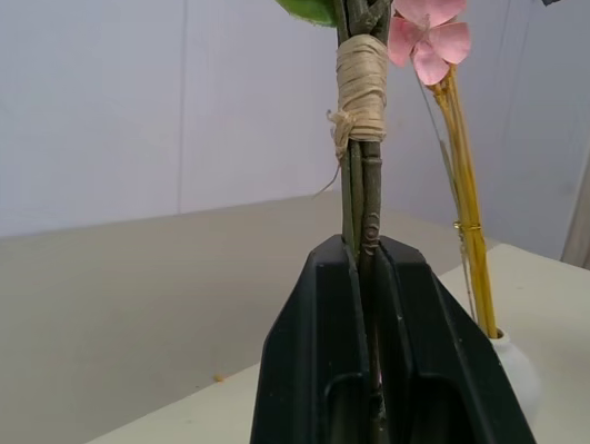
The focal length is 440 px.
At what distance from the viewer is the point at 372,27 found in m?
0.094

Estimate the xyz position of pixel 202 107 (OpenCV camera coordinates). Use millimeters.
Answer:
(-145, -181, 695)

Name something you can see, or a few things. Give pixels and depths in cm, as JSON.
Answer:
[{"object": "stem", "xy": [360, 175], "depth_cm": 9.0}]

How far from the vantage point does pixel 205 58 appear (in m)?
0.676

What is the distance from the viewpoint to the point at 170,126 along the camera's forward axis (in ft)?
2.187

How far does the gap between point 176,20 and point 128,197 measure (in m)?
0.263

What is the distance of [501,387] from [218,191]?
2.359 feet

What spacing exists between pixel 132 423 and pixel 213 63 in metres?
0.552

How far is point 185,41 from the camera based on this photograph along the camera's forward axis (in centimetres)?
64.6

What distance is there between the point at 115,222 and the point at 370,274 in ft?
2.039

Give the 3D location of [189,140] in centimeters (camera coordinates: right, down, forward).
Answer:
(-16.5, -12.8, 69.5)

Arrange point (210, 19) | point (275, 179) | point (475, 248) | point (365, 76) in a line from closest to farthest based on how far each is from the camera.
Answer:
1. point (365, 76)
2. point (475, 248)
3. point (210, 19)
4. point (275, 179)

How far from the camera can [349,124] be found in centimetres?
8.9

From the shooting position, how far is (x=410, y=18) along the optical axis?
16.8cm

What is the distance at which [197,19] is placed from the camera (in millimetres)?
649

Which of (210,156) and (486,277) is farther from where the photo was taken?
(210,156)

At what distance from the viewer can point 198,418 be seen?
29.8 cm

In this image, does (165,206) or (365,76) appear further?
(165,206)
